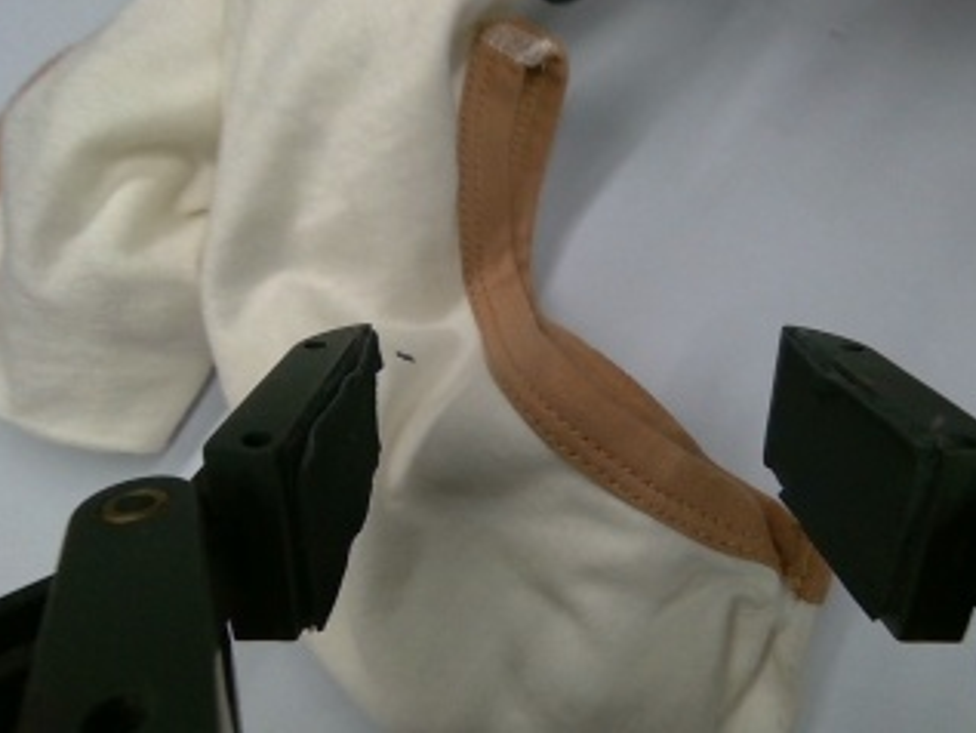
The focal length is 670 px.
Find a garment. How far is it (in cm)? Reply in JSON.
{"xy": [238, 201], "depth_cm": 11.6}
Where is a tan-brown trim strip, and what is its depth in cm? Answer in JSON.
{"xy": [601, 420], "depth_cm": 11.3}
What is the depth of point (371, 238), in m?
0.12
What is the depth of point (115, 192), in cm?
13.6
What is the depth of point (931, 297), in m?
0.15
